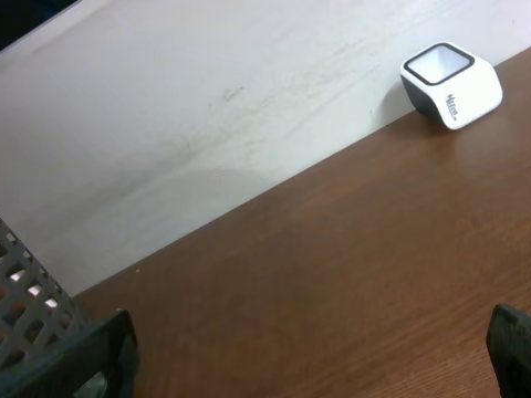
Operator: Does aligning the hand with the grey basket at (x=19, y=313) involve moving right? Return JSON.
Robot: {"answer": false}
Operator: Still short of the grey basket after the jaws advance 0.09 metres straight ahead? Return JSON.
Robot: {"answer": true}
